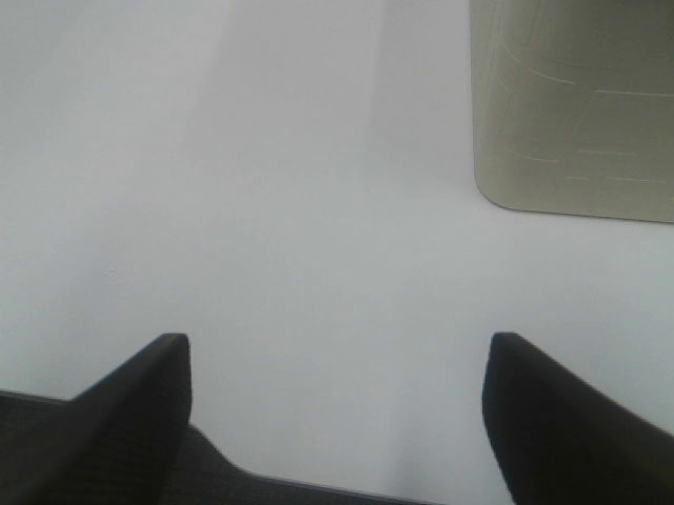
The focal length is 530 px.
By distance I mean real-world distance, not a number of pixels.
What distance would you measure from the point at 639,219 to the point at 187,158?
346mm

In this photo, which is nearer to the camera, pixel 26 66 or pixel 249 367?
pixel 249 367

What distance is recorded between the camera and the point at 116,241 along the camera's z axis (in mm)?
384

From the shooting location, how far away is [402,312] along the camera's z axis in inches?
13.81

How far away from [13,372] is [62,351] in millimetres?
30

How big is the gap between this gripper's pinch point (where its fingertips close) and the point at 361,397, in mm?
212

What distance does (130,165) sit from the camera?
16.66 inches

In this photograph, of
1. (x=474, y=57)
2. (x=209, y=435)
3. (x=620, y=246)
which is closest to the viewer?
(x=209, y=435)

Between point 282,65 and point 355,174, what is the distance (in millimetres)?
145

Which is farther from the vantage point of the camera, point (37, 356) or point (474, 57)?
point (474, 57)

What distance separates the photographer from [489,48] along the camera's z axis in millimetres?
367

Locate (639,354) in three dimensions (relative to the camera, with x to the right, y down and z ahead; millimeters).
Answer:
(190, 75, 334)

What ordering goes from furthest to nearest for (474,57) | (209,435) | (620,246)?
(474,57) > (620,246) > (209,435)

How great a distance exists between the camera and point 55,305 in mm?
355

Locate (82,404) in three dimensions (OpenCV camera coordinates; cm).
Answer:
(-4.1, 2.7, 8.6)

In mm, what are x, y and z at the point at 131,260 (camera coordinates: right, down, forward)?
(-146, 18, 375)

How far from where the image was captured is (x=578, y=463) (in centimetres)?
8.1

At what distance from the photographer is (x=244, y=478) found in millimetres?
294

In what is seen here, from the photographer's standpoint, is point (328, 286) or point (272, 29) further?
point (272, 29)

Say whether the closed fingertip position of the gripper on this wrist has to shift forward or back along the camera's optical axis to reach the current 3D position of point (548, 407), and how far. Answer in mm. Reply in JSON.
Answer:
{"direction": "back", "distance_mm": 29}

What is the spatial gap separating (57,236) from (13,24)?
0.908 ft

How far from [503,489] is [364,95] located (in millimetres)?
324

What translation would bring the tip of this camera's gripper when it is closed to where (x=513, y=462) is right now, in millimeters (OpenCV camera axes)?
(35, 14, -15)

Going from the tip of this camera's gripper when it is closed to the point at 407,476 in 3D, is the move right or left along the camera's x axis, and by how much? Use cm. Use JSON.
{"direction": "right", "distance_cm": 3.9}

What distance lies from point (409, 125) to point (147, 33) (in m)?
0.274

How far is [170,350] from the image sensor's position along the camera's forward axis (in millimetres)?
105

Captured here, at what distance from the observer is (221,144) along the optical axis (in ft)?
1.428
